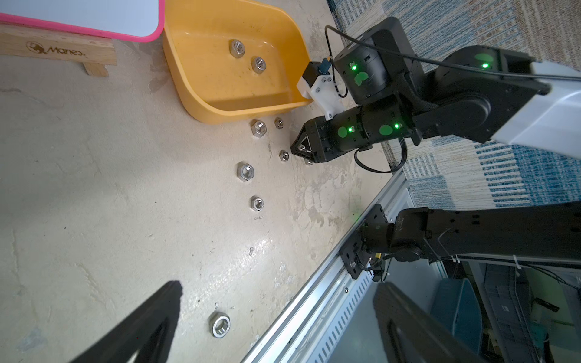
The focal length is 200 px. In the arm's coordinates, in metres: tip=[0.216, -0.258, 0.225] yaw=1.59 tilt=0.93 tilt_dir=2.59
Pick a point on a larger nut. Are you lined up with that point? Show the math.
Larger nut: at (220, 324)
Spot straight below the gripper: (184, 257)
Offset right in the picture ~ 0.054 m
Offset up in the picture ~ -0.081 m
Picture right, in the arm's axes = (cos(yaw), sin(yaw)) = (cos(1.59), sin(1.59)) = (-0.019, 1.000)
Picture up, in the arm's axes = (-sin(yaw), cos(yaw)) = (-1.000, -0.019)
Move = offset right * picture right + offset up * picture up = 0.054 * (-0.019, 1.000) + (-0.081) * (-1.000, -0.019) = (0.080, 0.056) m
Target = tip + move = (0.216, -0.258) + (0.080, 0.056) = (0.296, -0.202) m
Distance to move = sqrt(0.080**2 + 0.056**2) = 0.098 m
Lined up (within 0.02 m)? 0.098 >= 0.02, so no
